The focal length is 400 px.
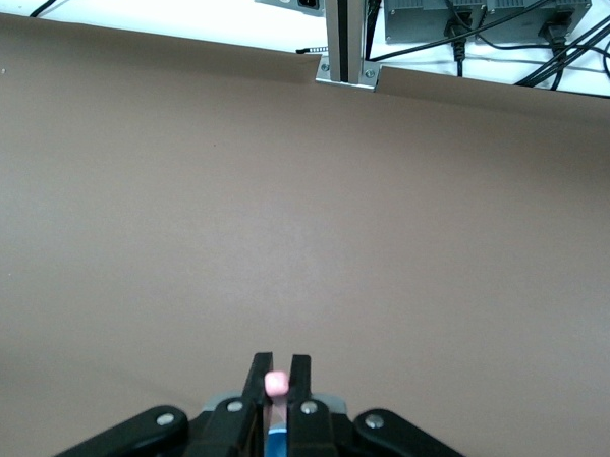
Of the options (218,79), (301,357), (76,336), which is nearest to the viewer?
(301,357)

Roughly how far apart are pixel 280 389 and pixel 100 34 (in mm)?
649

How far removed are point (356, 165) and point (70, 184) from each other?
1.249ft

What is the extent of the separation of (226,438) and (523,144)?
498 millimetres

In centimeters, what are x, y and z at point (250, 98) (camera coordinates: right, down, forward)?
(-7.4, -17.6, 53.4)

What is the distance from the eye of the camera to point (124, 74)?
56.8cm

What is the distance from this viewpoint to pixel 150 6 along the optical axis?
600mm

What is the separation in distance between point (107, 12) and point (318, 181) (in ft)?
1.427

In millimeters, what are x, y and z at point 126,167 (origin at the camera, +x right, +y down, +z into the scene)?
(-237, -81, 527)

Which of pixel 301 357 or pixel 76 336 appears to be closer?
pixel 301 357

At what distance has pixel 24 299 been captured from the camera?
0.492 meters

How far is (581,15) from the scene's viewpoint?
0.479 meters

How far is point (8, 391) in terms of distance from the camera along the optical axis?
1.519 feet

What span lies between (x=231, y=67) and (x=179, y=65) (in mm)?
77

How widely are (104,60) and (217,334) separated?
0.434 meters

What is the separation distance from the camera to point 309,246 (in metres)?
0.470

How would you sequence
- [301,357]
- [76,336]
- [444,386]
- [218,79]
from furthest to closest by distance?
1. [218,79]
2. [76,336]
3. [444,386]
4. [301,357]

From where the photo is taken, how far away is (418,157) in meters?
0.486

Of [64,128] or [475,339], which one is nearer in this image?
[475,339]

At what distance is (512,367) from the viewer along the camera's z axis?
410 millimetres

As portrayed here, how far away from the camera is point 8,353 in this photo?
1.560ft

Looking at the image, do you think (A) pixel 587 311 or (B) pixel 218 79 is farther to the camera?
(B) pixel 218 79

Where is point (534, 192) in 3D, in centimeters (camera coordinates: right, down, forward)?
(27.0, -4.2, 45.8)
